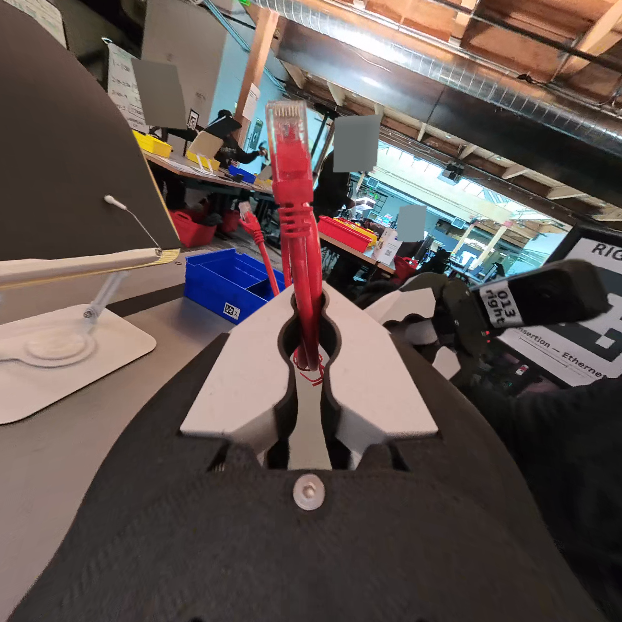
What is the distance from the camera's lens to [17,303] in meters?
0.434

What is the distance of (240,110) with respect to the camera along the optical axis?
3.963m

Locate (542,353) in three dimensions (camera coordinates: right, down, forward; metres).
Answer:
(0.518, 0.095, 0.585)

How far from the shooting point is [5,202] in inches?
10.56

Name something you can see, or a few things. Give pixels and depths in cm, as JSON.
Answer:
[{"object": "blue bin", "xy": [228, 286], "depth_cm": 58.9}, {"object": "ribbed boot", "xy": [297, 219], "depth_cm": 8.7}]

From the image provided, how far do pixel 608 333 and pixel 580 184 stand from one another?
4488mm

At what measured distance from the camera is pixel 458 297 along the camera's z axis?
240 mm

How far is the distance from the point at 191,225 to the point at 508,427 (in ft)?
9.265

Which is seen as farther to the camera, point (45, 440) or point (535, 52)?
point (535, 52)

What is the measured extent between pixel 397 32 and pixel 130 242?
4.214m

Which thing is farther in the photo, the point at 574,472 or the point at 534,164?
the point at 534,164

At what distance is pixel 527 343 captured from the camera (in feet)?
2.001

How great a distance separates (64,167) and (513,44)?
15.225 ft

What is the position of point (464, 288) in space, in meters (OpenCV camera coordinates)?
(0.146, -0.021, 0.249)

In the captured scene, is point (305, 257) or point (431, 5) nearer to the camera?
point (305, 257)

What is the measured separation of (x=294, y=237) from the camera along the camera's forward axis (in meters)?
0.089

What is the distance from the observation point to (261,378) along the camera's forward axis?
78mm

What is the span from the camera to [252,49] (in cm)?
367.3
